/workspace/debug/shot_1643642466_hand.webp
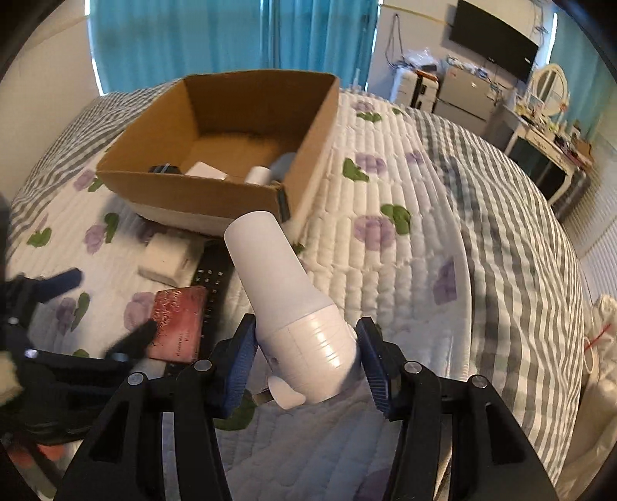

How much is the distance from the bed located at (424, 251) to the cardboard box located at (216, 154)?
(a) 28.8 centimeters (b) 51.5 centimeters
(a) 28.8 centimeters
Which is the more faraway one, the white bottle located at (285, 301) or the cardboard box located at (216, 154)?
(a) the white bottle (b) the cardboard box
(b) the cardboard box
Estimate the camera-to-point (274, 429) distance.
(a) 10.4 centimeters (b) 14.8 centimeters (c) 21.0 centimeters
(b) 14.8 centimeters
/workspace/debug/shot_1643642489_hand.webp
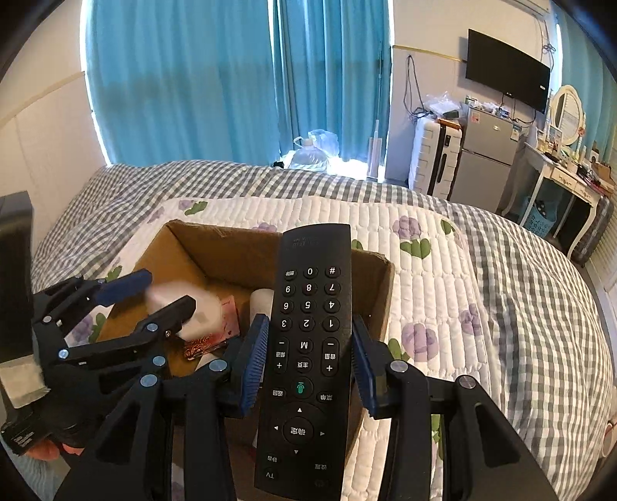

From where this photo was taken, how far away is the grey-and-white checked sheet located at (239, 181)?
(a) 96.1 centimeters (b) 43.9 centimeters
(b) 43.9 centimeters
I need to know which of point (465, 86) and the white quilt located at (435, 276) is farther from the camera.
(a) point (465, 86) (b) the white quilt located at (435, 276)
(a) point (465, 86)
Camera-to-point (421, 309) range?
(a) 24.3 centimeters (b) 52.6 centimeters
(a) 24.3 centimeters
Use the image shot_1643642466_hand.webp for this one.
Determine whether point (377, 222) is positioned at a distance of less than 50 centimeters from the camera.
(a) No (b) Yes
(b) Yes
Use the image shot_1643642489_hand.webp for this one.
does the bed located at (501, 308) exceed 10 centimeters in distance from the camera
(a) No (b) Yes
(b) Yes
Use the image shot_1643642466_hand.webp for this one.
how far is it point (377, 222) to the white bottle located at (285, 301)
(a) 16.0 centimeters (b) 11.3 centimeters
(a) 16.0 centimeters
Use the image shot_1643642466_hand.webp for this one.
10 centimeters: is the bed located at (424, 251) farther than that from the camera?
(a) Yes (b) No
(a) Yes
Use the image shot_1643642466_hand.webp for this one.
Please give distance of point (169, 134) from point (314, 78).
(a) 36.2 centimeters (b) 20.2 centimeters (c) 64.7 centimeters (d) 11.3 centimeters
(b) 20.2 centimeters
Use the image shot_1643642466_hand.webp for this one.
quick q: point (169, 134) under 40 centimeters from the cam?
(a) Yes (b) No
(a) Yes
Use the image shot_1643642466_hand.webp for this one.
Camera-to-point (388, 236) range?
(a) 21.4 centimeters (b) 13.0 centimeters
(a) 21.4 centimeters
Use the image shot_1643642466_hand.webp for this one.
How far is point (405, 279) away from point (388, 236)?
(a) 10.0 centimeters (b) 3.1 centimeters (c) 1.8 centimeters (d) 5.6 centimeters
(d) 5.6 centimeters
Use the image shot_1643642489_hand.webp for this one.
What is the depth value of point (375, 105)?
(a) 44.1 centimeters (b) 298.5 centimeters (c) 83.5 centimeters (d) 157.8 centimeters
(d) 157.8 centimeters
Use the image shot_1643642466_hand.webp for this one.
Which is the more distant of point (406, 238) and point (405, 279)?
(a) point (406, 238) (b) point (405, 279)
(a) point (406, 238)
